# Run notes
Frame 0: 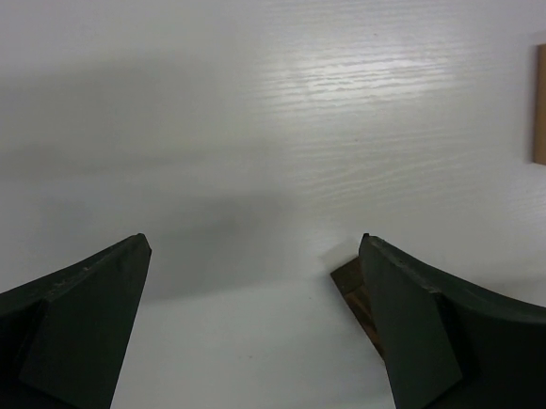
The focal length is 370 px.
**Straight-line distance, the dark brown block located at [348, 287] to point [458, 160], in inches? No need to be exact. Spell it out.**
Four inches

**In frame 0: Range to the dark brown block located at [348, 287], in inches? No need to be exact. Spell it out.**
Nine inches

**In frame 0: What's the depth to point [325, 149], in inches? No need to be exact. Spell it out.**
Nine inches

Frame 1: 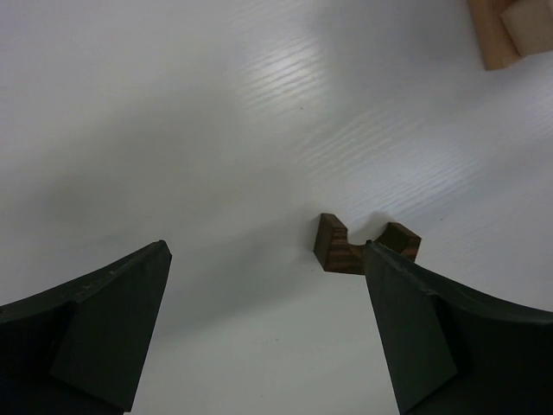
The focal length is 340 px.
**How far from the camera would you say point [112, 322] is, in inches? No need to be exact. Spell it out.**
Four inches

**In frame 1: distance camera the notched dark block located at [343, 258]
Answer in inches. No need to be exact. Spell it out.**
Eight inches

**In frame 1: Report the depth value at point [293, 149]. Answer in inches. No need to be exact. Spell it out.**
Eight inches

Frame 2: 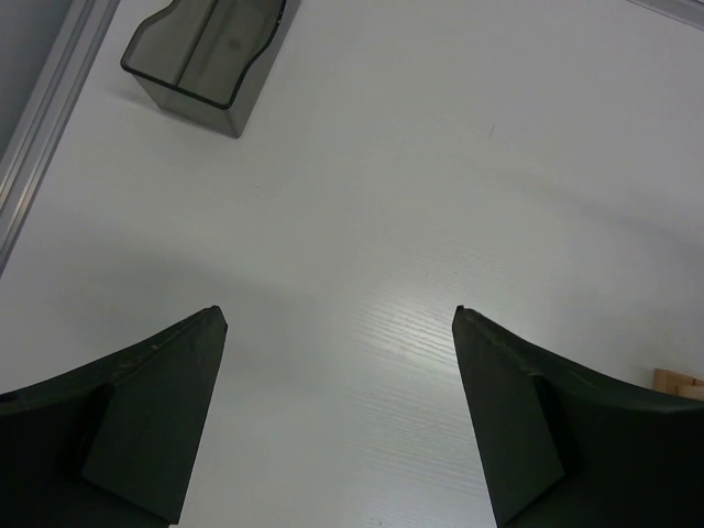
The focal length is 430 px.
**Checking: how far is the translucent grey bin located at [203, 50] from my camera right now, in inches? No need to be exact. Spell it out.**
Fourteen inches

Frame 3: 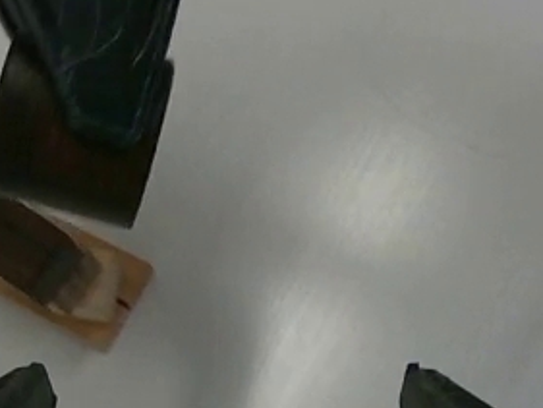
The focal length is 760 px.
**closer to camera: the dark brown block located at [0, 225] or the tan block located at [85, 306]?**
The dark brown block

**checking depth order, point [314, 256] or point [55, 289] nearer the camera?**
Point [55, 289]

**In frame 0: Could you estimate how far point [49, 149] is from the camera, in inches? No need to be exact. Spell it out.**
Eight inches

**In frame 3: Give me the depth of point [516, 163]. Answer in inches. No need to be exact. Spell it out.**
Seventeen inches

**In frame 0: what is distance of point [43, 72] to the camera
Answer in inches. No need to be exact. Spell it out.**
Eight inches

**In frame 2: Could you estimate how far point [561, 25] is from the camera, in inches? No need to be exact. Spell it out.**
Sixteen inches

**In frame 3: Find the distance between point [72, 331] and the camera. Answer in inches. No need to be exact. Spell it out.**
Fifteen inches

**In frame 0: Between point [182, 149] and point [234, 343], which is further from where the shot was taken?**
Point [234, 343]

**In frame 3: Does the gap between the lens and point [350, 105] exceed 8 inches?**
Yes

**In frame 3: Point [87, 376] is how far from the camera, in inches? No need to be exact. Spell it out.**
Fifteen inches

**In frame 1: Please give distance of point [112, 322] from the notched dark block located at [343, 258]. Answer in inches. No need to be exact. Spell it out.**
Five inches

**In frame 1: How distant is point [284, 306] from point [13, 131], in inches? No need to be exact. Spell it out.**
Eight inches

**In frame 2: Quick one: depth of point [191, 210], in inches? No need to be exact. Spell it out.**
Fourteen inches

